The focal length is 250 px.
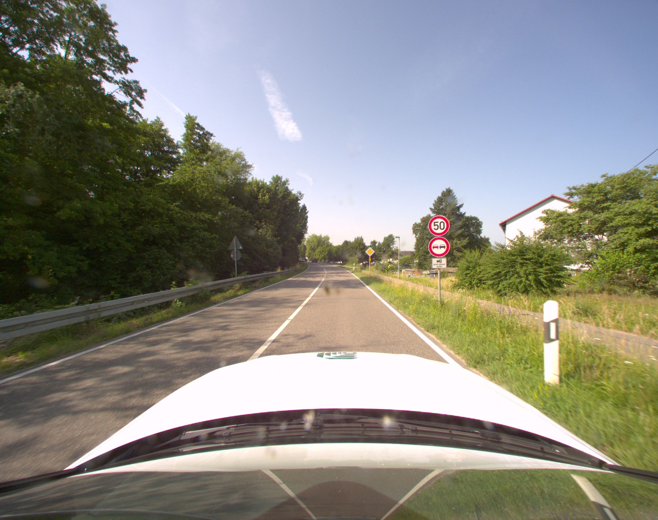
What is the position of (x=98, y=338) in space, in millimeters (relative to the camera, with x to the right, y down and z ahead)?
(-4635, 1551, 4846)

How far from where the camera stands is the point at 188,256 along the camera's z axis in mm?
16539

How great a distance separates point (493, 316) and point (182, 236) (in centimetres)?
1909

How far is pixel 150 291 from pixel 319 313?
1337 cm

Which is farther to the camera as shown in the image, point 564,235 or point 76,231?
point 76,231

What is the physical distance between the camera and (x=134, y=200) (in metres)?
14.6

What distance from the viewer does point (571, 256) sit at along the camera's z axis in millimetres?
12520

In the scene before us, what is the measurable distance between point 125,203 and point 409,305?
16.0 m

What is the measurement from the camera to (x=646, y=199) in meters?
9.41

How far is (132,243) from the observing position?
14.5 meters

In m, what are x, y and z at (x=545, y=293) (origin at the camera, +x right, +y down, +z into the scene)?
(9.05, 1.47, 10.51)

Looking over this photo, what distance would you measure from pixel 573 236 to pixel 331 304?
473 inches

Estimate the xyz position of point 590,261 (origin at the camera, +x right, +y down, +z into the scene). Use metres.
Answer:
(11.61, 0.13, 11.13)

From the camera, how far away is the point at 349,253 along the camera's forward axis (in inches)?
3056

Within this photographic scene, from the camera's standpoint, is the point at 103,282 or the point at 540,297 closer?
the point at 540,297

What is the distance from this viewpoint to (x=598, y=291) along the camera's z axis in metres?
9.96

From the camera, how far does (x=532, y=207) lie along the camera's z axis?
105 ft

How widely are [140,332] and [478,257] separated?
15653 mm

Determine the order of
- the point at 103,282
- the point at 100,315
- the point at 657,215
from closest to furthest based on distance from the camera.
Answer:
the point at 100,315 → the point at 657,215 → the point at 103,282

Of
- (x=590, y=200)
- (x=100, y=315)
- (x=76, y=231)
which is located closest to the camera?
(x=100, y=315)

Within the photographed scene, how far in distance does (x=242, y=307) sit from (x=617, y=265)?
45.7ft

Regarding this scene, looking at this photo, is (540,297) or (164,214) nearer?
(540,297)

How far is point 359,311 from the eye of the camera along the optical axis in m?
7.71
